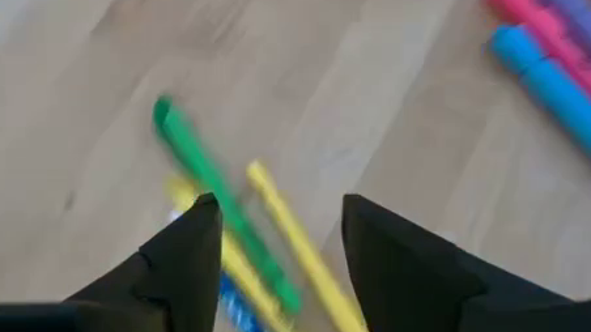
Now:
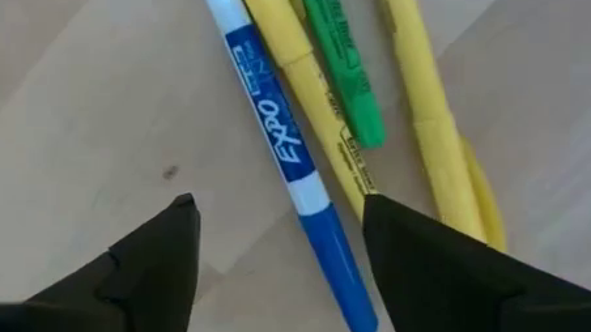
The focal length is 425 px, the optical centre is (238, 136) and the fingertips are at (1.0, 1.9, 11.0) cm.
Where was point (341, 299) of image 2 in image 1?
out of view
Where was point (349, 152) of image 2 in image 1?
[283, 317]
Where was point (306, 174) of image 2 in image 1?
out of view
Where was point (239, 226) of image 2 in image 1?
out of view
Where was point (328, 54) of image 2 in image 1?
[257, 260]
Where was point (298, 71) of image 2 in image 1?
[243, 274]
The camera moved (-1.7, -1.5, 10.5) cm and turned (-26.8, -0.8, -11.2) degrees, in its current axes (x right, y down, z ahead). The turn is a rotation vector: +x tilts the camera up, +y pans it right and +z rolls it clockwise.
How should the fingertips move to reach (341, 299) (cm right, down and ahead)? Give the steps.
Same point in image 1: out of view, so can't triangulate
Depth ≈ 13.5 cm
Right of the camera = (x - centre x) × depth / focal length = (341 - 238) × 13.5 / 425 = 3.3 cm
Down from the camera = (y - centre y) × depth / focal length = (299 - 136) × 13.5 / 425 = 5.2 cm
Offset = (right, down, depth) - fingertips = (3.3, 5.2, 13.5) - (1.0, 1.9, 11.0) = (2.3, 3.3, 2.5) cm
Is that point where the fingertips would close? no
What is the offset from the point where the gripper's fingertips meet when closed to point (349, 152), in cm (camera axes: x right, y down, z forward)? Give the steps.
Same point in image 1: (283, 317)
Lens distortion: small
Without the rotation = (283, 317) rotated by (26.8, 0.8, 11.2) degrees = (271, 115)
Shift in x = 271 - 349 = -78 px
Pixels from centre = 271 - 238 = 33 px
Depth = (focal length × move right - pixels from centre × move ahead) / shift = (425 × (-1.7) - 33 × 10.5) / (-78) = (-722.5 - 346.5) / (-78) = -1069 / (-78) = 13.7 cm
Right of the camera = (x - centre x) × depth / focal length = (349 - 238) × 13.7 / 425 = 3.6 cm
Down from the camera = (y - centre y) × depth / focal length = (152 - 136) × 13.7 / 425 = 0.5 cm
Offset = (right, down, depth) - fingertips = (3.6, 0.5, 13.7) - (1.0, 1.9, 11.0) = (2.6, -1.4, 2.7) cm
Is that point where the fingertips would close? no
